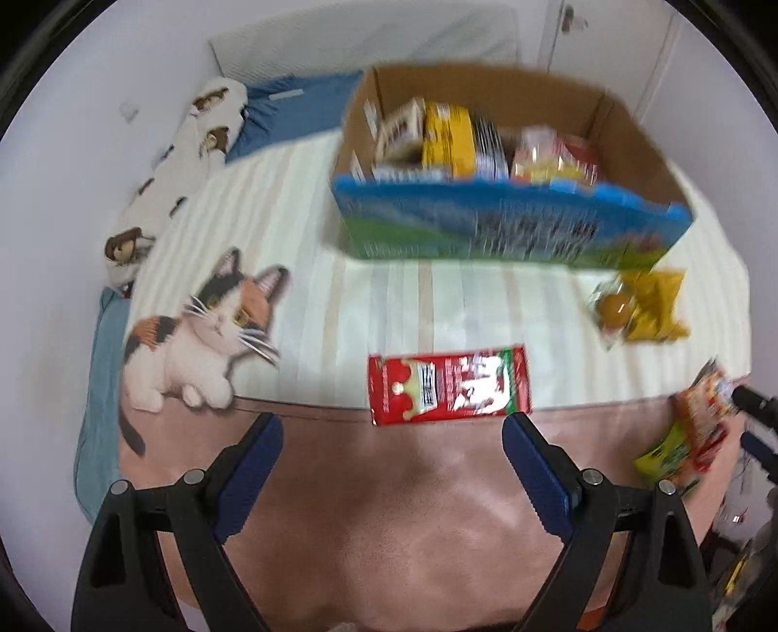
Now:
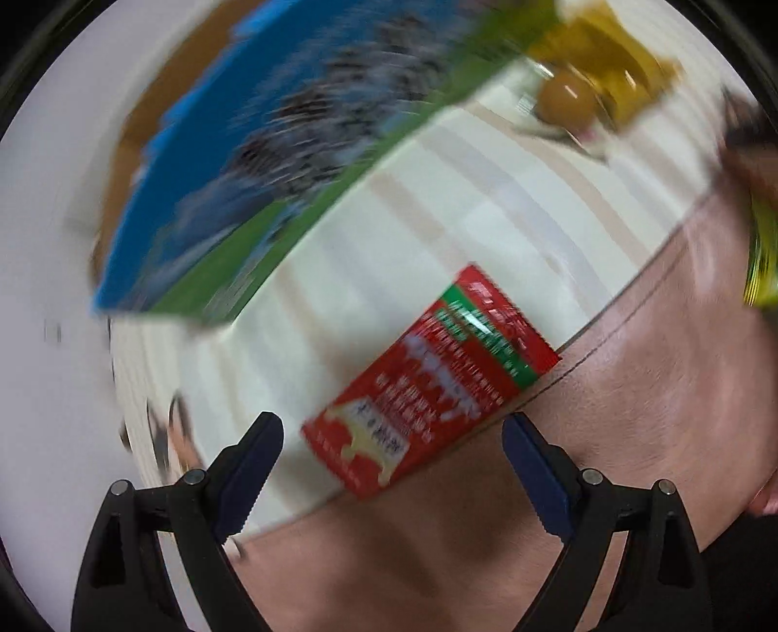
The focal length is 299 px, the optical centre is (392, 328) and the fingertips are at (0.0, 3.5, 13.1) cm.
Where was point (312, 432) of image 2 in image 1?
[384, 364]
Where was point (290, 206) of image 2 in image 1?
[464, 244]
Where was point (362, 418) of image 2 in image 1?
[423, 374]
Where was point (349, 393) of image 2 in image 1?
[426, 358]
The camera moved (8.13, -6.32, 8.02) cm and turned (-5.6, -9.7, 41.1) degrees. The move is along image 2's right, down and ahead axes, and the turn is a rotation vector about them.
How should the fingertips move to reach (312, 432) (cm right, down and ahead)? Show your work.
In image 1: (384, 364)
Lens distortion: small
With the camera's turn undone = (384, 364) rotated by (5.6, 9.7, -41.1) degrees = (446, 316)
Parallax in x = 446 − 312 = 134 px
Pixels from centre = 446 − 392 = 54 px
Depth = (focal length × move right − pixels from centre × move ahead) ÷ parallax = (299 × 8.13 − 54 × 8.02) ÷ 134 = (2430.87 − 433.08) ÷ 134 = 1997.79 ÷ 134 = 14.9 cm
Right of the camera ≈ -4.2 cm
Down from the camera ≈ 5.6 cm
From the fingertips = (right, down, depth) − fingertips = (-4.2, 5.6, 14.9) − (0.0, 3.5, 13.1) = (-4.2, 2.1, 1.8) cm
Between the fingers? no
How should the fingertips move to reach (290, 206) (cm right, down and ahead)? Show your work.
In image 1: (464, 244)
Lens distortion: too large to triangulate
Estimated depth ≈ 14.4 cm
Right of the camera ≈ -5.5 cm
Down from the camera ≈ -6.6 cm
From the fingertips = (right, down, depth) − fingertips = (-5.5, -6.6, 14.4) − (0.0, 3.5, 13.1) = (-5.5, -10.1, 1.3) cm
Between the fingers? no
